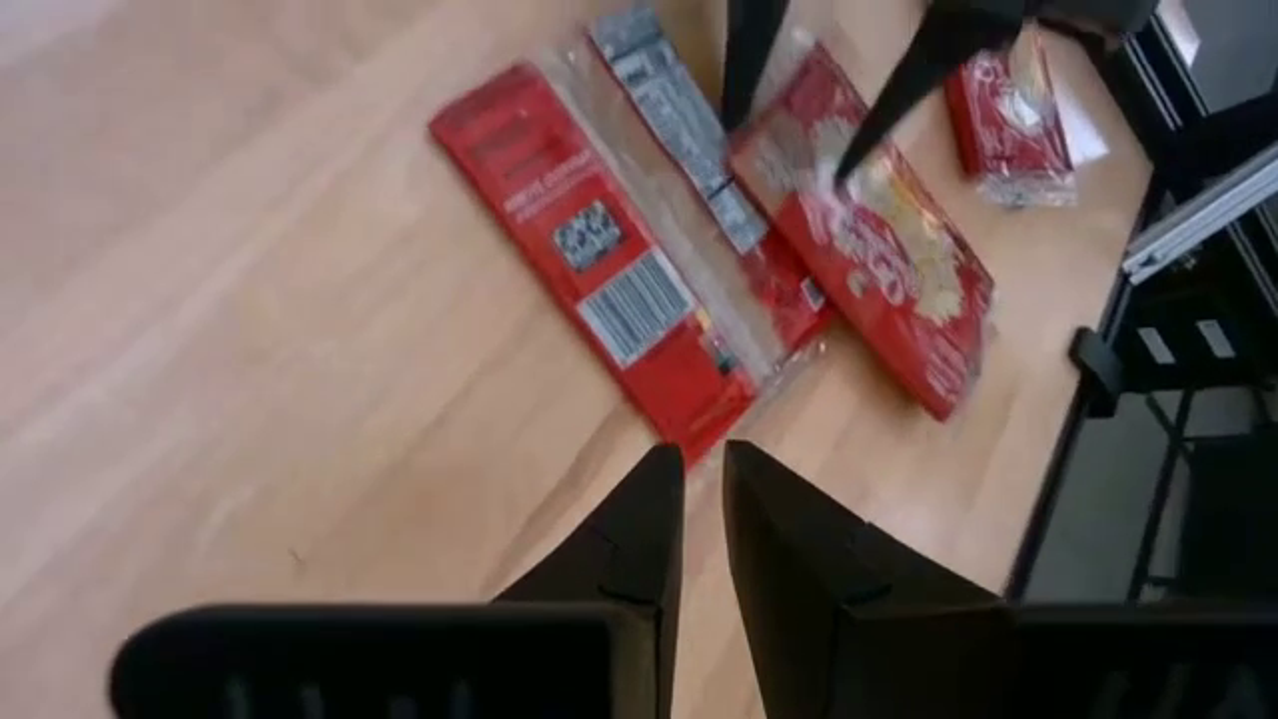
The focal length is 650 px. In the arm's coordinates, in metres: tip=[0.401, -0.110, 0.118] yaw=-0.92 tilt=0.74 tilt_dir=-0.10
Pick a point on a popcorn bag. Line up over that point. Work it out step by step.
Popcorn bag: at (871, 232)
Spot straight below the gripper: (484, 478)
Gap right in the picture ≈ 0.168 m
Gap up in the picture ≈ 0.110 m
Picture right, in the arm's axes = (cos(yaw), sin(yaw)) = (cos(-0.92), sin(-0.92)) = (0.606, -0.796)
Picture up, in the arm's axes = (-sin(yaw), cos(yaw)) = (0.796, 0.606)
Move = gap right * picture right + gap up * picture up = 0.168 * (0.606, -0.796) + 0.110 * (0.796, 0.606) = (0.189, -0.067) m
Target = tip + move = (0.401, -0.110) + (0.189, -0.067) = (0.590, -0.177) m
Distance to move = sqrt(0.189^2 + (-0.067)^2) = 0.201 m
Lined up to begin with (within 0.02 m)? 0.201 >= 0.02, so no
